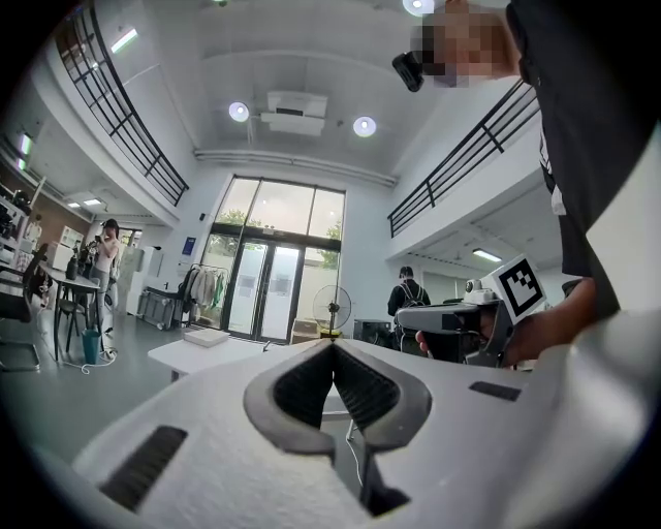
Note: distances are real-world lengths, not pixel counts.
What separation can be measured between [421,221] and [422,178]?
118.7 cm

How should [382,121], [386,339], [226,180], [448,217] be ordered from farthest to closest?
1. [226,180]
2. [382,121]
3. [386,339]
4. [448,217]

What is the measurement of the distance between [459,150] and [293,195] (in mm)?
4192

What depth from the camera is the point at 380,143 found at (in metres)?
3.82

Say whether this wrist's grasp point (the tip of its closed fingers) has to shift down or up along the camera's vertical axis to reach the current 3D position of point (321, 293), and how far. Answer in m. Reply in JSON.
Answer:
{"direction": "down", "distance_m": 0.587}

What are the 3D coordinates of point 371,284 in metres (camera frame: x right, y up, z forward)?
(1.031, -0.572, 3.882)

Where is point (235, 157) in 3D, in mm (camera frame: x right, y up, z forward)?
(-2822, 3124, 3705)

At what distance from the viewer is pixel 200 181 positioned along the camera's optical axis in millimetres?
3600

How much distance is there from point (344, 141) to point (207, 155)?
4.30 metres

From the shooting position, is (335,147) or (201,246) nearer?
(201,246)

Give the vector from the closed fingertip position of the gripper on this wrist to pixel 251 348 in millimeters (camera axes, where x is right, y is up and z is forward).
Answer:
(-492, -476, 711)

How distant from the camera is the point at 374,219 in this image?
434.3cm

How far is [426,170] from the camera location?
2.96 metres

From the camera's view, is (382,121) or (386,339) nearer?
(386,339)

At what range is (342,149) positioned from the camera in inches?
167.29

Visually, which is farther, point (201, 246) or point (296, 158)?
point (296, 158)

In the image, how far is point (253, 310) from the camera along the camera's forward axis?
344.7 centimetres

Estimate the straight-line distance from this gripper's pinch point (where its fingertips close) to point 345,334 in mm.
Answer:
3724

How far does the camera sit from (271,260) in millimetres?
3817

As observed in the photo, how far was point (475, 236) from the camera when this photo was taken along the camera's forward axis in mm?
2326

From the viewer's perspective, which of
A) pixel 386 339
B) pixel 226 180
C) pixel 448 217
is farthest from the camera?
pixel 226 180

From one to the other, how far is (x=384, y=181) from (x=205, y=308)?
6267mm

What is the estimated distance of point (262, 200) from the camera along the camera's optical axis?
164.39 inches

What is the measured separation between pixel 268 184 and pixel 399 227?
407.6 centimetres

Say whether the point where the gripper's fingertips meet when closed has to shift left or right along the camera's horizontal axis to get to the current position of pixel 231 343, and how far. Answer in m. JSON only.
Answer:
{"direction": "left", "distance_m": 0.633}

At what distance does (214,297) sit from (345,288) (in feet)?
9.82

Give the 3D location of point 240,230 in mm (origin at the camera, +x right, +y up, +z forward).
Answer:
(-2415, 837, 3774)
